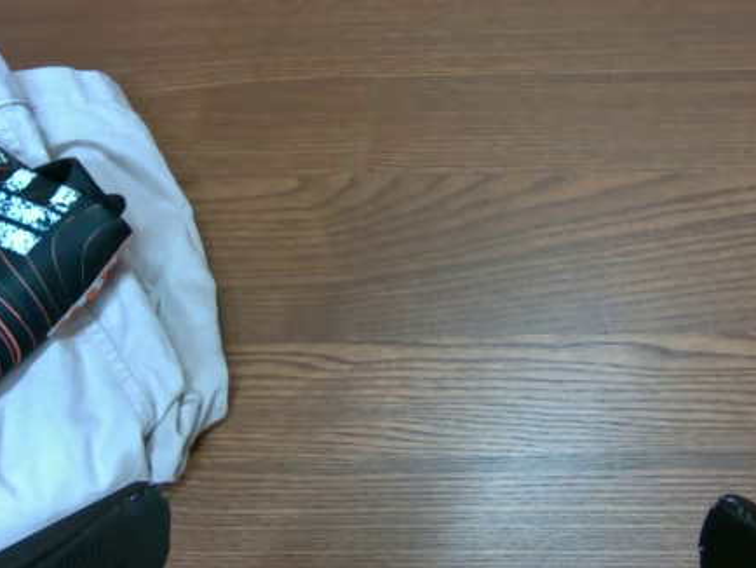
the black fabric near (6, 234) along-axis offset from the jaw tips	173 mm
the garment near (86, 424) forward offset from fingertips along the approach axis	142 mm
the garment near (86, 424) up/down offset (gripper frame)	89 mm down
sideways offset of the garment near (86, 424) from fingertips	165 mm to the left
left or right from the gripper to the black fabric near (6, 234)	left
